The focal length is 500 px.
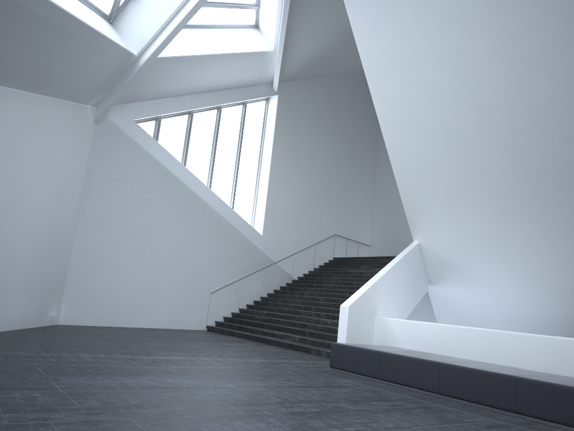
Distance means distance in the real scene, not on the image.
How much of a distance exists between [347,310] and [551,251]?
5.45 metres

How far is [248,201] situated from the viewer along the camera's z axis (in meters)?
19.8

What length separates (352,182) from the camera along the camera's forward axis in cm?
2501

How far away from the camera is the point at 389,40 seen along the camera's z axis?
38.5ft

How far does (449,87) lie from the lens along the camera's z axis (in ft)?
37.3

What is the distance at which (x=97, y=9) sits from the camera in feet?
38.1

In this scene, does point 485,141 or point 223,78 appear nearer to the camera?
point 485,141

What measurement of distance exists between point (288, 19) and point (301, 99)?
593 centimetres

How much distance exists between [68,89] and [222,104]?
7.20 metres

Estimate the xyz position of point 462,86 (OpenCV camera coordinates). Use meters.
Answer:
(3.90, -2.87, 11.07)

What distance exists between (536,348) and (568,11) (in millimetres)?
6169

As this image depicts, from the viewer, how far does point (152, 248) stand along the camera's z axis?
15.4 m

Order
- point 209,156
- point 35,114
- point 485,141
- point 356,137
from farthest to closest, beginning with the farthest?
point 356,137 > point 209,156 > point 485,141 > point 35,114

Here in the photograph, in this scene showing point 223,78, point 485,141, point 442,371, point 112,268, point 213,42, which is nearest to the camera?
point 442,371

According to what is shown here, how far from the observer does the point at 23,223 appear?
10425 mm

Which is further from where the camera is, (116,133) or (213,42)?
(213,42)

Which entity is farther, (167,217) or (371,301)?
(167,217)

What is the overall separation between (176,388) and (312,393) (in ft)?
6.04

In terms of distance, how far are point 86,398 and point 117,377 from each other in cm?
139

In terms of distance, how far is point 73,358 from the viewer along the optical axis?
753cm

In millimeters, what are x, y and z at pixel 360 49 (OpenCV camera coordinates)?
(1878, -4234, 12664)

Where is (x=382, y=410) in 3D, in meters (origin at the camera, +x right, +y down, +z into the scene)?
(1.16, 2.37, 6.04)

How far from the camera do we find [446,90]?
11.5m
